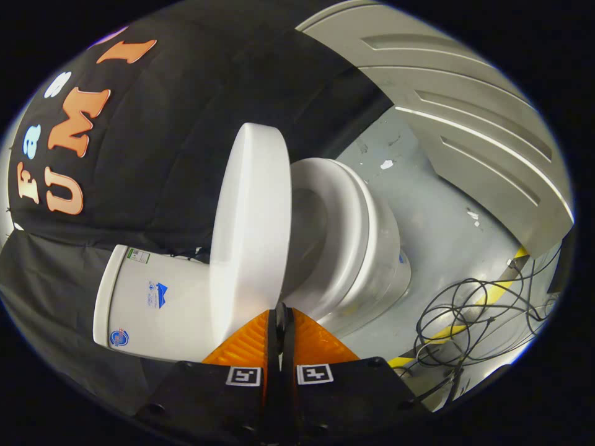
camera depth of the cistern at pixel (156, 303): 39 cm
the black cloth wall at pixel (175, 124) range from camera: 66 cm
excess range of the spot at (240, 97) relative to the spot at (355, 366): 63 cm
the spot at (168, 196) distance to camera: 91 cm
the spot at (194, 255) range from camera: 130 cm
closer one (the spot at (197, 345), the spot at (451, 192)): the spot at (197, 345)
